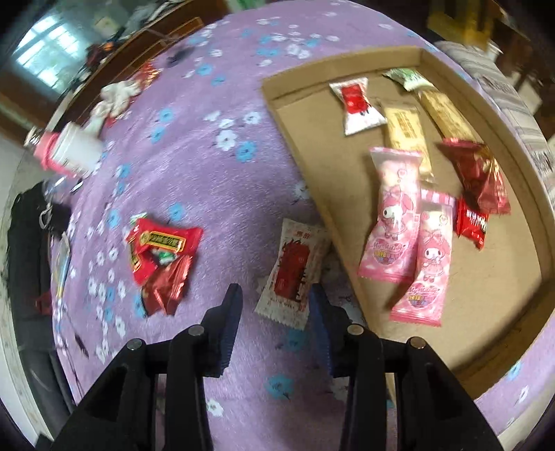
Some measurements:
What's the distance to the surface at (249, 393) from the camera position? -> ~13.8 centimeters.
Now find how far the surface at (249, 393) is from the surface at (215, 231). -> ~14.3 centimeters.
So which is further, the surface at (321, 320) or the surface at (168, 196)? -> The surface at (168, 196).
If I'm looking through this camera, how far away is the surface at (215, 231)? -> ~18.0 centimeters.
